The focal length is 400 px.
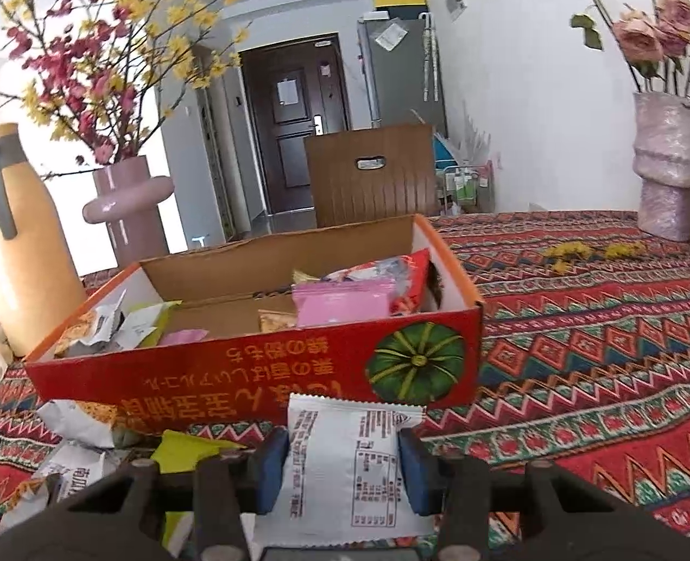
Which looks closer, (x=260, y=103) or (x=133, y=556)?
(x=133, y=556)

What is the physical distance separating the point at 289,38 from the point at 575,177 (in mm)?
3978

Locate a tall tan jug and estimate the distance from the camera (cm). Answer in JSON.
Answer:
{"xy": [21, 255], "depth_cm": 37.3}

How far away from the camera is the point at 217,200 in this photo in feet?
11.305

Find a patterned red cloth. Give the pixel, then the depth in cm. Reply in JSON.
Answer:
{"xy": [613, 342], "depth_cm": 26.8}

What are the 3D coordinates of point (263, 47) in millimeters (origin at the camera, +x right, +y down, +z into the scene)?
(-910, -2708, 4019)

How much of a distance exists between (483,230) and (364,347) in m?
0.431

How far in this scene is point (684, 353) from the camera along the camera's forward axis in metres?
0.236

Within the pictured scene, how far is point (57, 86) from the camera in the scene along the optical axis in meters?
0.362

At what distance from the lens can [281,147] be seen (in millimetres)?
4499

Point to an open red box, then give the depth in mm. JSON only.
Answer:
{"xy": [255, 369], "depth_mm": 219}

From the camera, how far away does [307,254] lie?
0.423 m

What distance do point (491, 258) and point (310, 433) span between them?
39.9 centimetres

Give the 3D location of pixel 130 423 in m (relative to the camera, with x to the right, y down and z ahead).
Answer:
(-0.132, 0.083, 0.209)

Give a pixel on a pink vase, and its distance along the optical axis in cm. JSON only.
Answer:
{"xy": [130, 212], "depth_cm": 50.3}

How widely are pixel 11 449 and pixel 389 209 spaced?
1.105 meters

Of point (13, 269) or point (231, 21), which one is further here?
point (231, 21)

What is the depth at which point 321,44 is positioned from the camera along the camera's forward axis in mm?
4026

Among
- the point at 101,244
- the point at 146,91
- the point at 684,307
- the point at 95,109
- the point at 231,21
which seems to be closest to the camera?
the point at 684,307

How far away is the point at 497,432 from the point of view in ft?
0.681

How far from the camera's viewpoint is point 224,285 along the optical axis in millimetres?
437
